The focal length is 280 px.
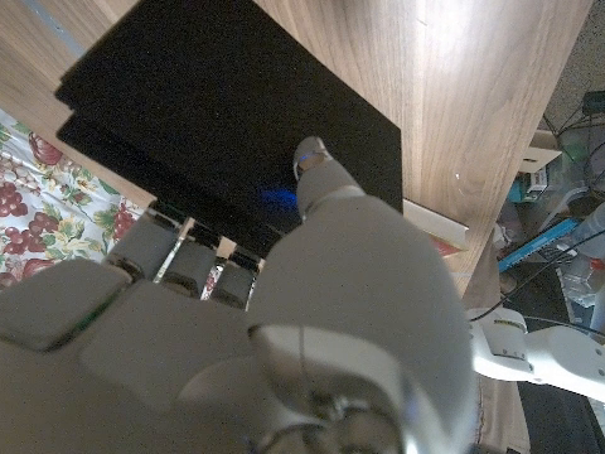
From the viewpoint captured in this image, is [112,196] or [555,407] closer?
[112,196]

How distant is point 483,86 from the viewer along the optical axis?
29.7 cm

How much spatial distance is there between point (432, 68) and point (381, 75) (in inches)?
1.79

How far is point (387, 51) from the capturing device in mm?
277

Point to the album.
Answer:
(230, 126)

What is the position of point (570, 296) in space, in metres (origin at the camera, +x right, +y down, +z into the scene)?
(1.472, 0.366, 1.756)

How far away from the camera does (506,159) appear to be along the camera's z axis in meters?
0.374

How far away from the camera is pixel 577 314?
1838 millimetres

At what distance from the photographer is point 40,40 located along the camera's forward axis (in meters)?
0.305

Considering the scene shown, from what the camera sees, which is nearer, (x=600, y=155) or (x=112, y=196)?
(x=112, y=196)

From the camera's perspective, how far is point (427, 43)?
0.269 m

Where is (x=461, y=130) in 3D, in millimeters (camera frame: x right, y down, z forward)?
(176, -100, 345)

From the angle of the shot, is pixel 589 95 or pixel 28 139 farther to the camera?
pixel 589 95

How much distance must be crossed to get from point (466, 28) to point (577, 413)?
6.949 feet

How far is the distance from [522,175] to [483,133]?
1514 millimetres

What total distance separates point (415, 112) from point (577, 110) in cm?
145.1

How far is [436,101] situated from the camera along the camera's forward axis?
0.316 metres

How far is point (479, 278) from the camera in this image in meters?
1.291
